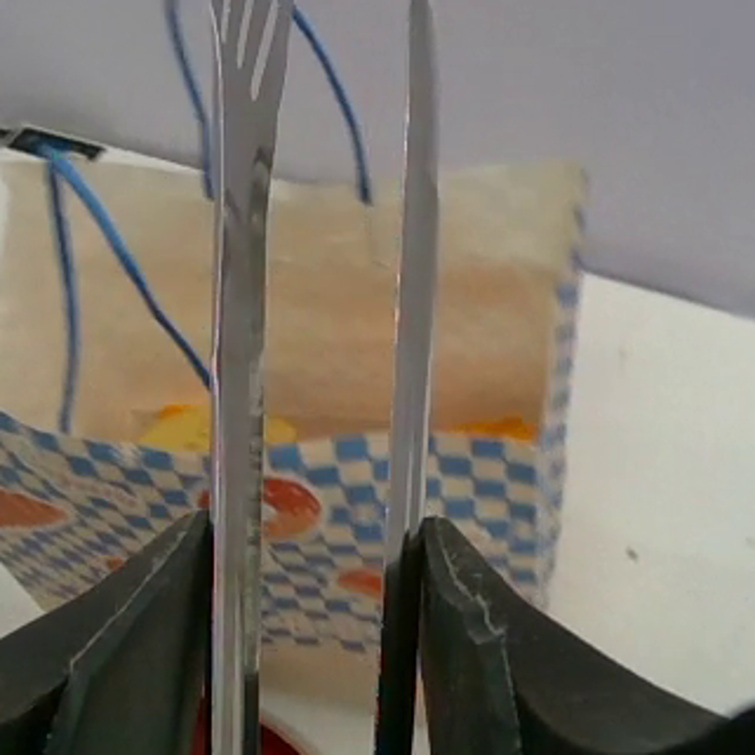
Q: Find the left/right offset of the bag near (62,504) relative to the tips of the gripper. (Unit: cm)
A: From here, 11.6 cm to the left.
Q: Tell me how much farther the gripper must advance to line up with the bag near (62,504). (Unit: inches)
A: About 5.5 in, forward only.
